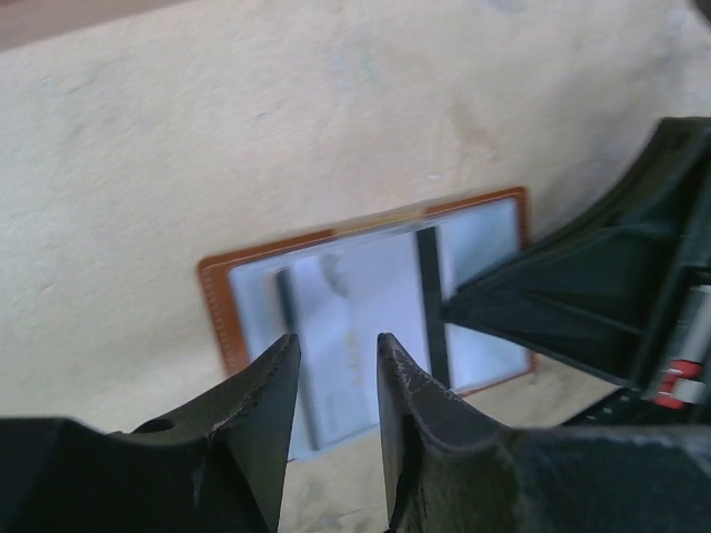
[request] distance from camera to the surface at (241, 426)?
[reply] 72 mm
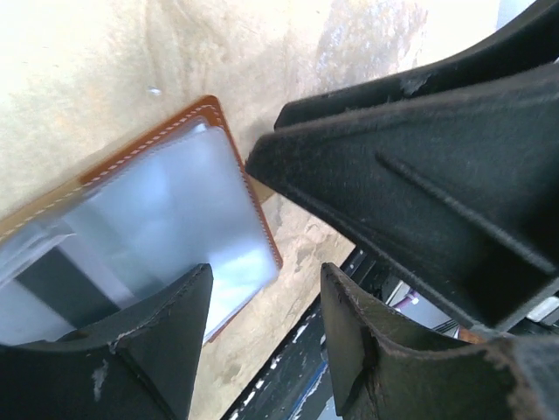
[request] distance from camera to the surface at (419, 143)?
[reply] 82 mm
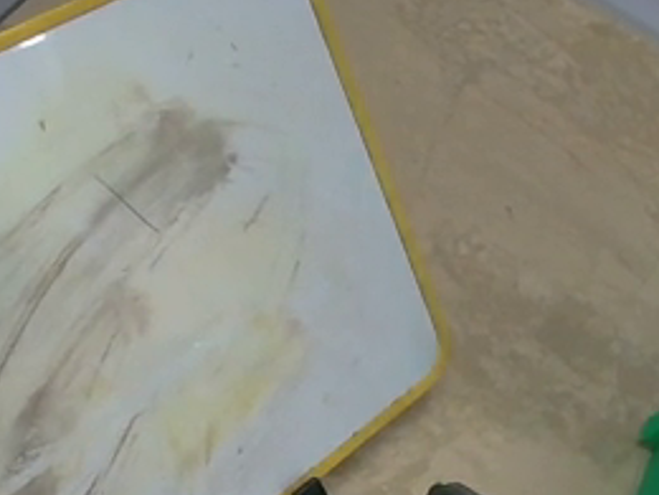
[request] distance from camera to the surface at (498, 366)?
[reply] 497 mm
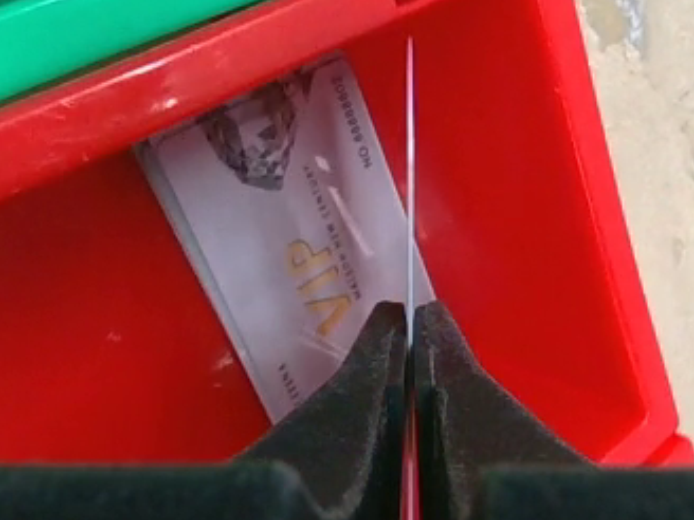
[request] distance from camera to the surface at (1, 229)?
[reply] 177 mm
